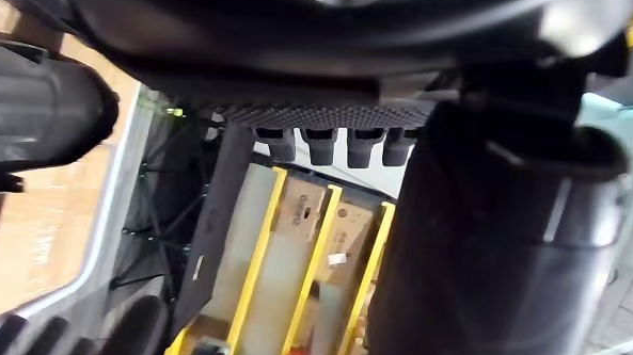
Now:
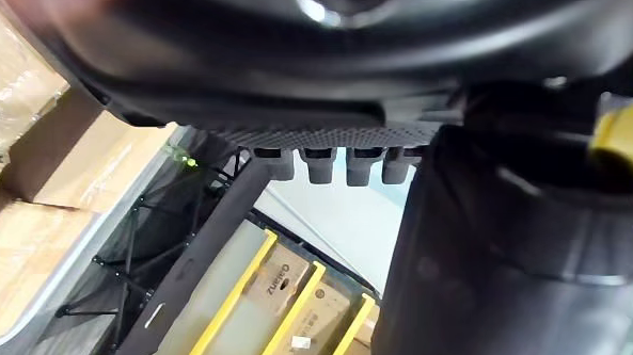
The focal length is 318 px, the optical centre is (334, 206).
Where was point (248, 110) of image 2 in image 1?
on the gripper
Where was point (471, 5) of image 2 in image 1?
moved
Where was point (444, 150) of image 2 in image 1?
on the gripper
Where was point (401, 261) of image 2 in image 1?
on the gripper
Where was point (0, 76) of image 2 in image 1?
out of view
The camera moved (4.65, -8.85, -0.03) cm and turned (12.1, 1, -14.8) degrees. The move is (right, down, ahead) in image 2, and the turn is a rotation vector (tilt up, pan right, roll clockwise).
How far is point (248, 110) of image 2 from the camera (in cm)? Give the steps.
Match in image 1: it moves with the camera, so can't triangulate
Depth by eye ≈ 6.1 cm
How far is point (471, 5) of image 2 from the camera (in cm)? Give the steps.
Match in image 1: it moved, so can't triangulate
Depth by eye ≈ 4.3 cm
